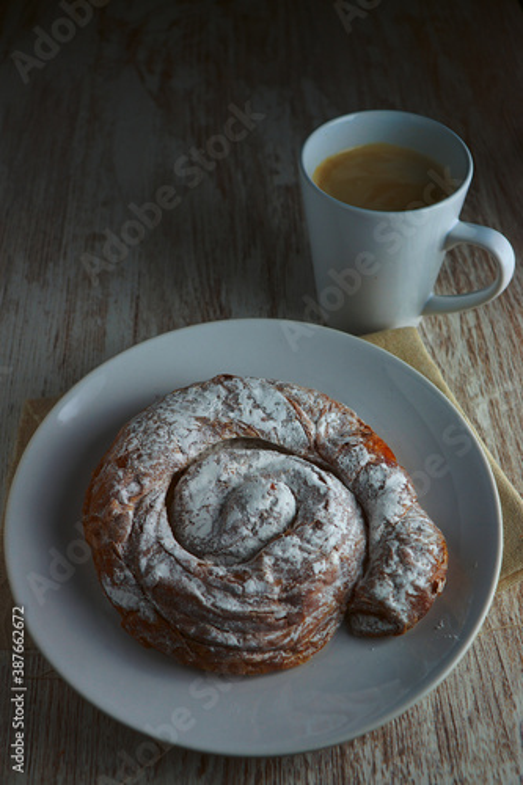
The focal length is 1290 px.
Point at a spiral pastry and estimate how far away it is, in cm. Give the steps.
Pixel: (256, 526)
Opposite edges: (87, 501), (445, 558)
Apparent size = √((445 - 87)² + (558 - 501)²) = 363 px
Actual size ≈ 15.2 cm
Distance = focal length · actual size / apparent size = 1290 · 15.2 / 363 = 54.0 cm
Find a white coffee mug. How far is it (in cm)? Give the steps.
Pixel: (391, 242)
Opposite edges: (379, 110), (402, 325)
Apparent size = √((402 - 379)² + (325 - 110)²) = 216 px
Actual size ≈ 10.9 cm
Distance = focal length · actual size / apparent size = 1290 · 10.9 / 216 = 65.1 cm
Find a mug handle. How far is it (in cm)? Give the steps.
Pixel: (493, 250)
Opposite edges: (451, 313), (495, 230)
Apparent size = √((495 - 451)² + (313 - 230)²) = 94 px
Actual size ≈ 4.7 cm
Distance = focal length · actual size / apparent size = 1290 · 4.7 / 94 = 64.5 cm
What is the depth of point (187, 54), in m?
0.87
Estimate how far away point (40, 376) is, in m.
0.68
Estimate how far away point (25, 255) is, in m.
0.74
